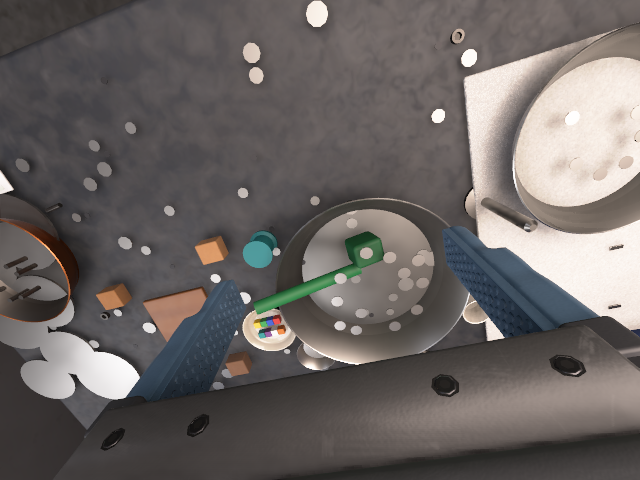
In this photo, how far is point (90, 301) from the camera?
0.71 m

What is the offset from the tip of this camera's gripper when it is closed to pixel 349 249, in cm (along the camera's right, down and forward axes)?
(4.9, 0.2, 41.3)

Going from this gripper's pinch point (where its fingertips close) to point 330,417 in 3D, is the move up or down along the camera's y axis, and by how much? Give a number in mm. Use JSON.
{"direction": "down", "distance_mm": 16}

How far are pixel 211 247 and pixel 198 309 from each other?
0.621ft

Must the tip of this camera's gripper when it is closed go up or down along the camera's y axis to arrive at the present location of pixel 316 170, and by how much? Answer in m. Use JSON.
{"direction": "up", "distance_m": 0.154}

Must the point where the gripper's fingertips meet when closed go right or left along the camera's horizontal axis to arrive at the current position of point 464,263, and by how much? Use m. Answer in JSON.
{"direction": "right", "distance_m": 0.051}

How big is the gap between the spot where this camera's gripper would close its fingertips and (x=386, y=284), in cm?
52.3

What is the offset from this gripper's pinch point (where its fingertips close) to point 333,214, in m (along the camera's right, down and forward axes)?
(0.017, -0.066, 0.400)

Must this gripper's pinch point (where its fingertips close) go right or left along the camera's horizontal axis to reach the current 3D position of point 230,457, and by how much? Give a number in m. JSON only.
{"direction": "left", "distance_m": 0.025}

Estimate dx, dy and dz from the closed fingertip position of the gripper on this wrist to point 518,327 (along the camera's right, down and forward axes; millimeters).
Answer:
(50, 9, -67)

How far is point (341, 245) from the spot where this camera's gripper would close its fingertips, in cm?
46.5

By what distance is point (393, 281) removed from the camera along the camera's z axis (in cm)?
64.4

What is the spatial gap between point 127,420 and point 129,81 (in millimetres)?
630

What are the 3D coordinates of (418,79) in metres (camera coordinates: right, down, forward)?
(0.171, -0.278, 0.495)

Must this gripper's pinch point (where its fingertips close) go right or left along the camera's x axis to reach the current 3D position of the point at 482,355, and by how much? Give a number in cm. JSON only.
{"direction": "right", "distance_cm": 2.3}

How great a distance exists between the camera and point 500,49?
1.553ft

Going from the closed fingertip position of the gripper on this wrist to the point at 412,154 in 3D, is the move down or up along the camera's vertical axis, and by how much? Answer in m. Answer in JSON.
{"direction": "up", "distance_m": 0.179}

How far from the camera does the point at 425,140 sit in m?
0.53

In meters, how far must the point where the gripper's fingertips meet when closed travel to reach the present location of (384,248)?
0.48

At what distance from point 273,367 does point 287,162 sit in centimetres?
54.2
